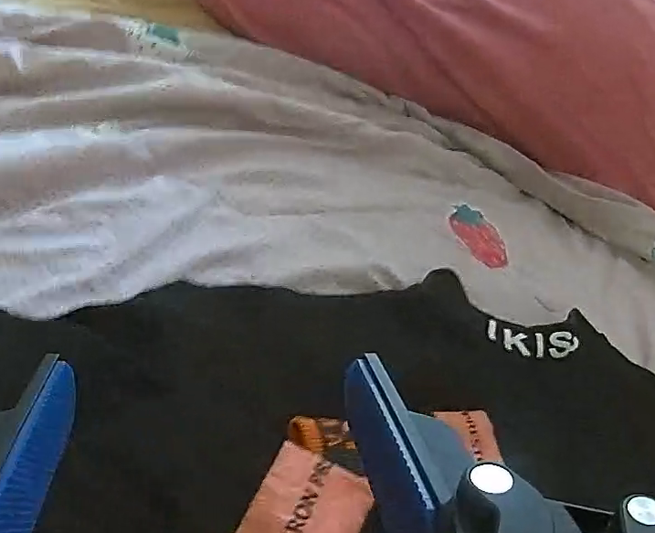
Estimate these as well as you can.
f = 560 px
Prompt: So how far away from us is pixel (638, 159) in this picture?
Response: 53 cm

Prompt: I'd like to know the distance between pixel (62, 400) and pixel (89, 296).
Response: 16 cm

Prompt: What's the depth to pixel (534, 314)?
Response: 40 cm

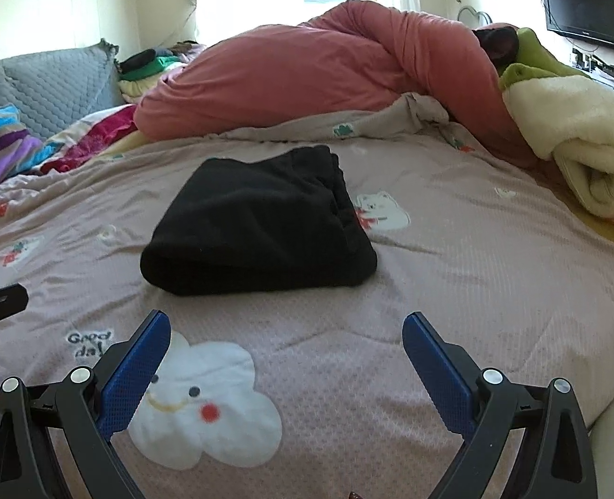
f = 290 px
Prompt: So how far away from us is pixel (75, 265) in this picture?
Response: 28 cm

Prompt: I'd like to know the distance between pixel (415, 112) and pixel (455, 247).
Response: 39 cm

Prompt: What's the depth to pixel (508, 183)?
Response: 36 cm

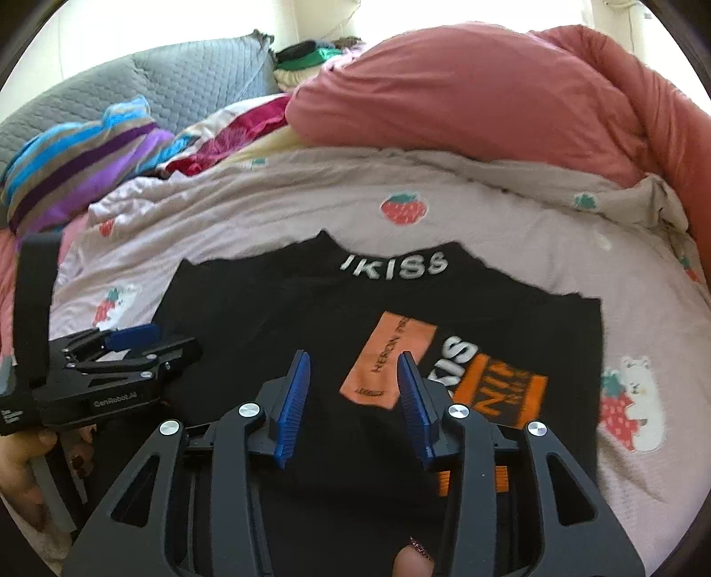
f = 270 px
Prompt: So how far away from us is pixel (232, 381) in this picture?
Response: 17 cm

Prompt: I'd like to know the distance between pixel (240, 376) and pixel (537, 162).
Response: 43 cm

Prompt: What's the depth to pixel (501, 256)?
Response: 24 cm

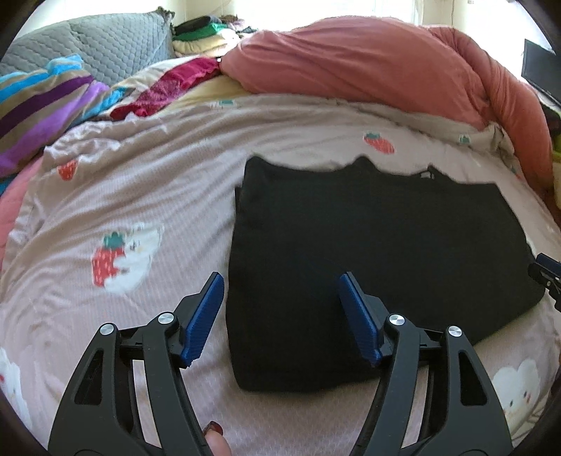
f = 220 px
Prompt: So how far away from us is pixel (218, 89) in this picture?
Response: 55 cm

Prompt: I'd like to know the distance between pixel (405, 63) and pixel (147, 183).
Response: 54 cm

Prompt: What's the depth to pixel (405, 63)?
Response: 31 cm

